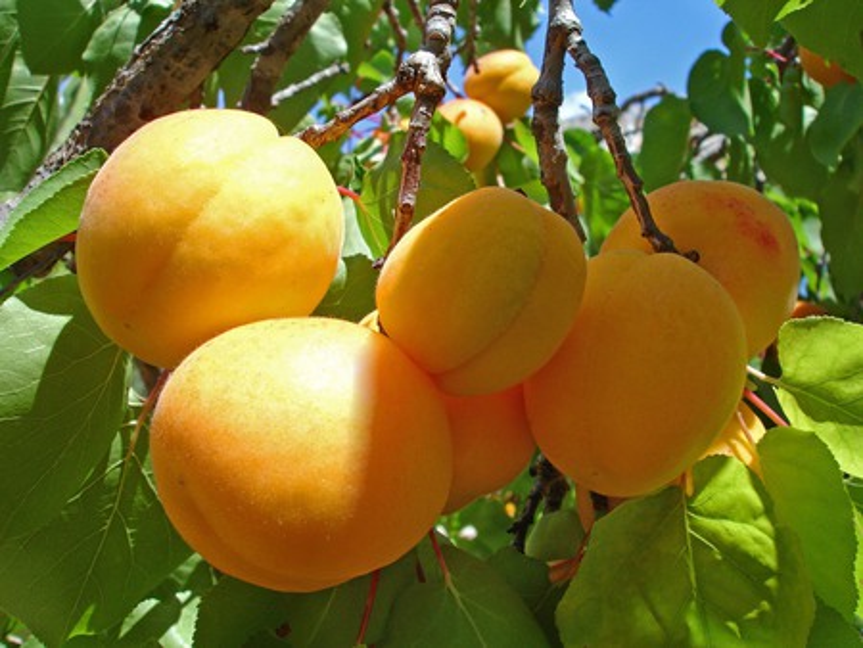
1. please estimate depth for the spot at (x=537, y=254)
Spell it out.
twenty-five centimetres
2. please estimate depth for the apricot cluster at (x=419, y=363)
Spell it out.
twenty-five centimetres
3. please estimate depth for the green leaf at (x=787, y=138)
Spell it out.
fifty-four centimetres
4. please estimate depth for the apricot at (x=300, y=451)
Spell it out.
twenty-three centimetres
